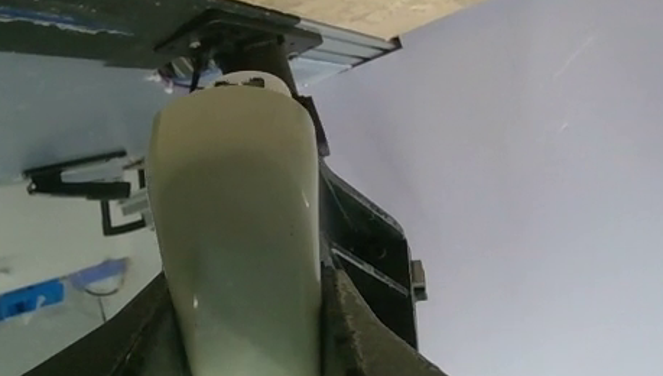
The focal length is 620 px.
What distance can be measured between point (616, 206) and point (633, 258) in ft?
0.204

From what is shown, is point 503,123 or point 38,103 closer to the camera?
point 38,103

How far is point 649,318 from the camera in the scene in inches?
28.92

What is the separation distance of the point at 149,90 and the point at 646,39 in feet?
1.777

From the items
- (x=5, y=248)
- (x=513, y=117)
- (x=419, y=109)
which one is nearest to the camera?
(x=513, y=117)

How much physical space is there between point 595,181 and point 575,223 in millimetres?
55

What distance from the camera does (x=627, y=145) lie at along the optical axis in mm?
719

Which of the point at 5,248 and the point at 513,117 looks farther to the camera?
the point at 5,248

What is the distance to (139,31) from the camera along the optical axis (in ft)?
1.520

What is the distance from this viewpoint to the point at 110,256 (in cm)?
316.8

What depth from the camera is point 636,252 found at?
73.0 cm

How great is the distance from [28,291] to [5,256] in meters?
0.259

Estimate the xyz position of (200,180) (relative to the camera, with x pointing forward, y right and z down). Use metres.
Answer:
(0.097, -0.021, -0.001)

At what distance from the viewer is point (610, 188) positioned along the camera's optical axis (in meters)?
0.732

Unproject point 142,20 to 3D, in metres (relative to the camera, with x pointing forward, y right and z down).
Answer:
(0.446, -0.140, -0.123)

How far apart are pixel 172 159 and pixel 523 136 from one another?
2.360 feet

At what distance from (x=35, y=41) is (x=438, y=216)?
555 millimetres

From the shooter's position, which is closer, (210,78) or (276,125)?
(276,125)

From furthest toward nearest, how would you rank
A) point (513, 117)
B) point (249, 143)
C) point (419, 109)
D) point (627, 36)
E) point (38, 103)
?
1. point (419, 109)
2. point (513, 117)
3. point (627, 36)
4. point (38, 103)
5. point (249, 143)

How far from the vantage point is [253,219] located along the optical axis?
0.101 meters

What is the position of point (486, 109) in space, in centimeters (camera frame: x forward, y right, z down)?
(78.1, 19.0, -9.8)

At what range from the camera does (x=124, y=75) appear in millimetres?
560

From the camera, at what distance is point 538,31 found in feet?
2.438
